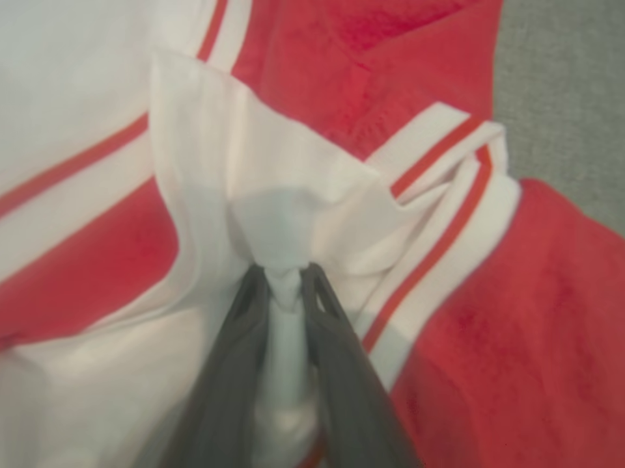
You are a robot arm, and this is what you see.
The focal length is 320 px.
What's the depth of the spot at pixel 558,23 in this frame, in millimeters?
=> Its depth is about 113 millimeters.
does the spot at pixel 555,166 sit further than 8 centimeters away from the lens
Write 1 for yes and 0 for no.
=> 1
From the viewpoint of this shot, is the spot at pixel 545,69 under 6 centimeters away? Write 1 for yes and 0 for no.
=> 0
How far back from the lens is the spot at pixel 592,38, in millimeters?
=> Close to 115 millimeters.
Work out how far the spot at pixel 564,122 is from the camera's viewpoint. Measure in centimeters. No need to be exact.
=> Maybe 11 centimeters.
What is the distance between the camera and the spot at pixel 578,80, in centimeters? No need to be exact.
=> It's roughly 11 centimeters from the lens.
